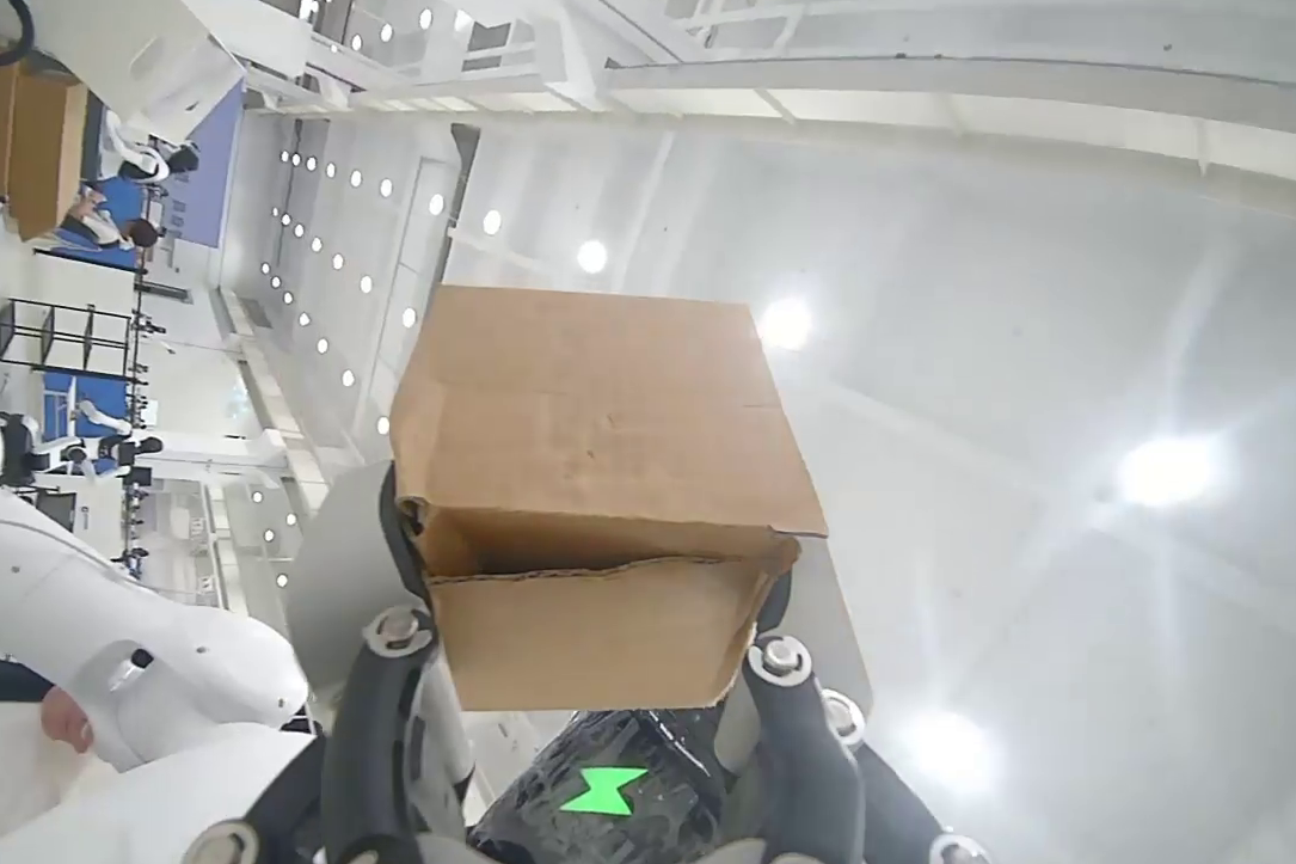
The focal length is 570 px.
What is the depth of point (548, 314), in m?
0.130
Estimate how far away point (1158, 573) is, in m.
3.853
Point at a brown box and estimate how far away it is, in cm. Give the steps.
Pixel: (606, 490)
Endpoints: (399, 498), (814, 493)
Size in the image = sqrt((814 - 399)**2 + (498 - 493)**2) = 415 px
True size ~ 7.3 cm
Distance = focal length * true size / size in the image = 570 * 7.3 / 415 = 10.0 cm
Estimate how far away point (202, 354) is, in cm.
735.8
